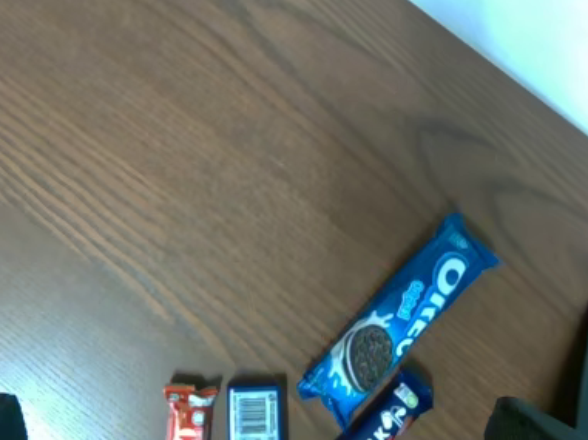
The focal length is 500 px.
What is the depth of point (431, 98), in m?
0.442
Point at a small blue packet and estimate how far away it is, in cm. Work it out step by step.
Position in the image: (426, 284)
Edge pixels: (322, 402), (474, 237)
Size in pixels = sqrt((474 - 322)^2 + (402 - 237)^2) = 224 px
Actual size ≈ 17.4 cm
Depth = focal length * actual size / size in pixels = 500 * 17.4 / 224 = 38.8 cm
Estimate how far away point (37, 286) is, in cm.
38.0
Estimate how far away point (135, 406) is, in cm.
37.7
